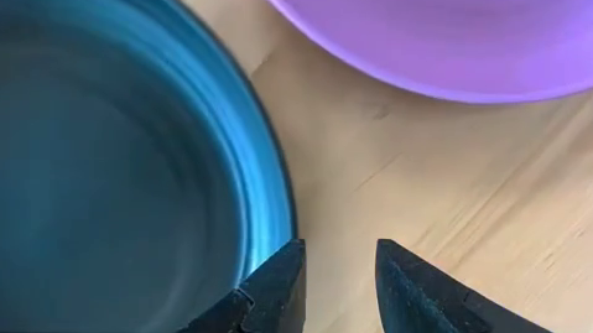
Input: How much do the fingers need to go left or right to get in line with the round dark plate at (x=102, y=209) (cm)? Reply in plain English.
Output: Maybe 8.9 cm to the left.
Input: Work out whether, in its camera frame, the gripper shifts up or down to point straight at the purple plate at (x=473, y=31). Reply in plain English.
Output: Up in the wrist-cam view.
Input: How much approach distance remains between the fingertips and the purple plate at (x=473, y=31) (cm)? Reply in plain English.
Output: The purple plate at (x=473, y=31) is 5.8 cm ahead.
